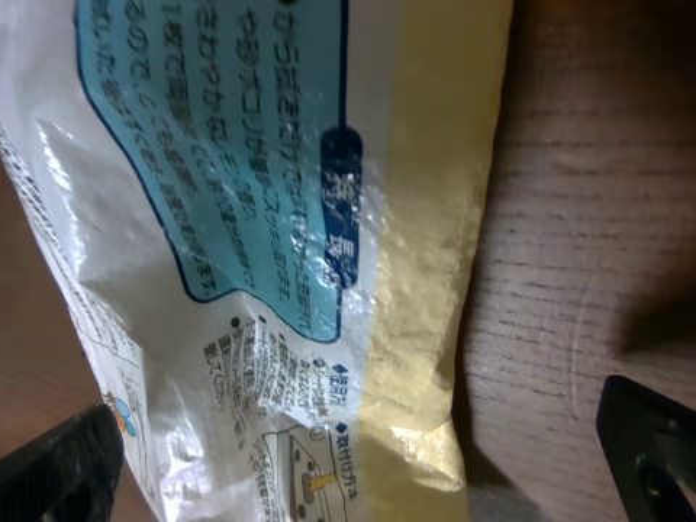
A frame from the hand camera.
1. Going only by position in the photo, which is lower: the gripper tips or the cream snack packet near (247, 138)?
the gripper tips
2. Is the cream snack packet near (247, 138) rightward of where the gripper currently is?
no
